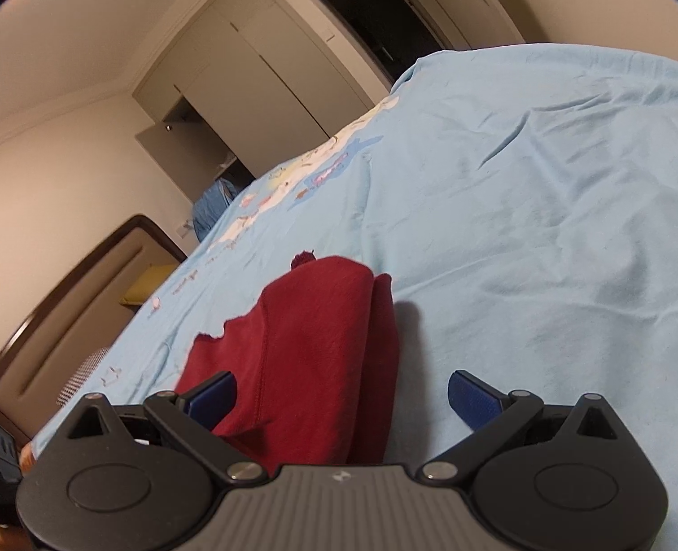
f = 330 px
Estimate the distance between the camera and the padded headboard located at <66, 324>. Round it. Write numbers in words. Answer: one hundred forty-one centimetres
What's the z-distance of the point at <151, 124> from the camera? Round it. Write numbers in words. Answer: two hundred eighty centimetres
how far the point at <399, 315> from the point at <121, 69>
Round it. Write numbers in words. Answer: three hundred ninety-six centimetres
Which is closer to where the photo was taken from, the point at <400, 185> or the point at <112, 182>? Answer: the point at <400, 185>
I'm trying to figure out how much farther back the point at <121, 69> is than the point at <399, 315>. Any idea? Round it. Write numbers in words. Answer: two hundred twenty-five centimetres
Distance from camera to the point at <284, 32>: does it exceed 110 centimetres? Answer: yes
